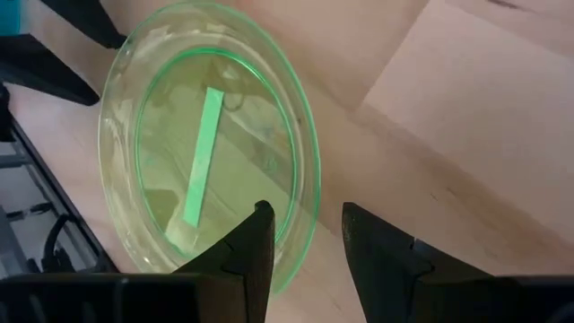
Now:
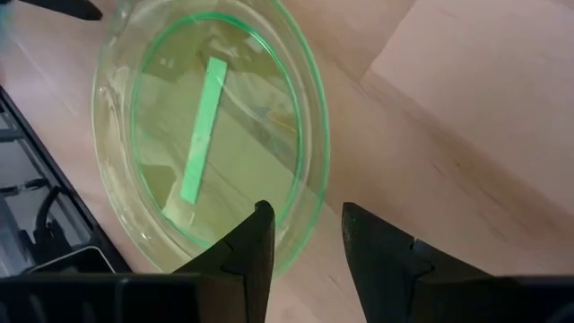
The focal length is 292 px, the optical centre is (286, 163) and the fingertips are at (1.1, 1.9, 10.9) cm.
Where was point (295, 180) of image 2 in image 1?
[291, 202]
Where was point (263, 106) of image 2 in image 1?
[258, 132]
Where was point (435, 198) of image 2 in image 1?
[430, 222]
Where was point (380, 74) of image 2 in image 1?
[374, 105]
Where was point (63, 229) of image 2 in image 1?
[69, 256]
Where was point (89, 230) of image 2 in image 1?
[95, 256]
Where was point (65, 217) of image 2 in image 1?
[72, 244]
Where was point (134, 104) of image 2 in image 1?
[137, 133]
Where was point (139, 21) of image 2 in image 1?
[144, 57]
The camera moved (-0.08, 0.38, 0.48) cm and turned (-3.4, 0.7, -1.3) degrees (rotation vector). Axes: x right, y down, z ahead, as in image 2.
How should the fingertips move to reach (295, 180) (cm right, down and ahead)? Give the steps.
Same point in image 1: (291, 202)
Lens distortion: small
With the camera's turn undone = (291, 202) rotated by (3.4, -0.7, 1.3) degrees = (287, 185)
Shift in x = 287 - 295 = -8 px, too small to triangulate
Depth ~ 13.1 cm
Right of the camera = (x - centre x) * depth / focal length = (295 - 286) * 13.1 / 292 = 0.4 cm
Down from the camera = (y - centre y) * depth / focal length = (180 - 163) * 13.1 / 292 = 0.8 cm
From the fingertips = (right, down, depth) - fingertips = (0.4, 0.8, 13.1) - (1.1, 1.9, 10.9) = (-0.7, -1.1, 2.2) cm
Would the fingertips close on that exact spot? no
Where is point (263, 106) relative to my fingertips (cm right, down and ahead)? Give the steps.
Same point in image 1: (258, 132)
Lens distortion: small
With the camera's turn undone = (258, 132) rotated by (3.4, -0.7, 1.3) degrees = (255, 114)
Shift in x = 255 - 263 = -8 px, too small to triangulate
Depth ~ 13.4 cm
Right of the camera = (x - centre x) * depth / focal length = (263 - 286) * 13.4 / 292 = -1.1 cm
Down from the camera = (y - centre y) * depth / focal length = (106 - 163) * 13.4 / 292 = -2.6 cm
From the fingertips = (right, down, depth) - fingertips = (-1.1, -2.6, 13.4) - (1.1, 1.9, 10.9) = (-2.2, -4.5, 2.5) cm
Would the fingertips close on that exact spot? no
